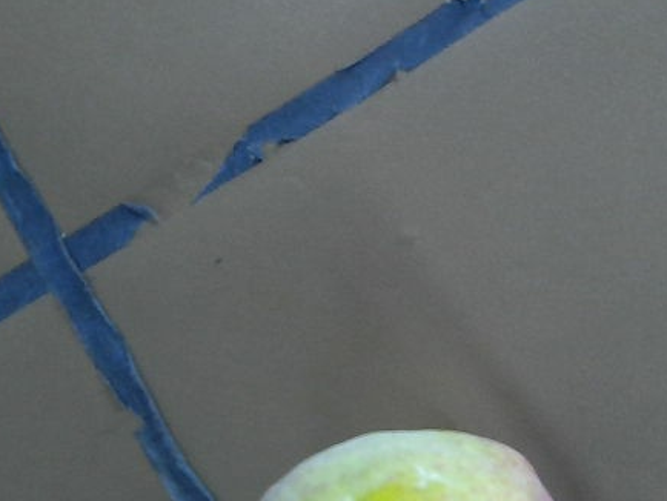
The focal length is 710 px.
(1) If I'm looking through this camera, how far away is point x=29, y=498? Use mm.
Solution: around 183 mm
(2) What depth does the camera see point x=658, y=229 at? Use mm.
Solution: around 178 mm
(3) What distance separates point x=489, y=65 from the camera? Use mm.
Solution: around 183 mm
